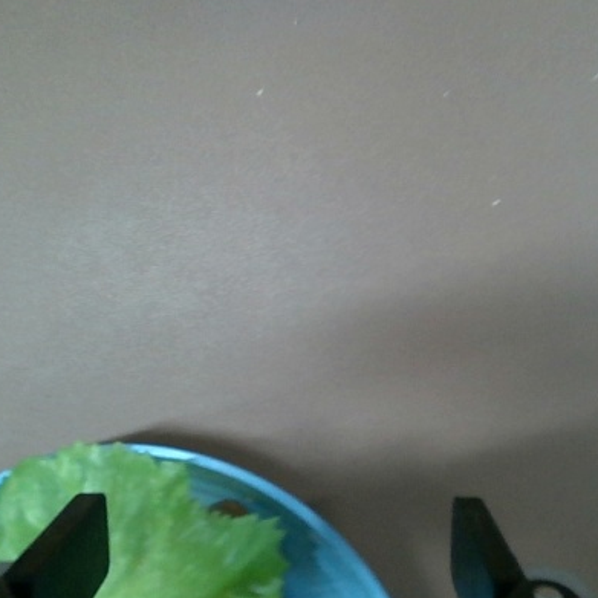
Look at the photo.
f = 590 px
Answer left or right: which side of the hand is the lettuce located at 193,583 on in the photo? Left.
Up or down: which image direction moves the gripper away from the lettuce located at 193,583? Up.
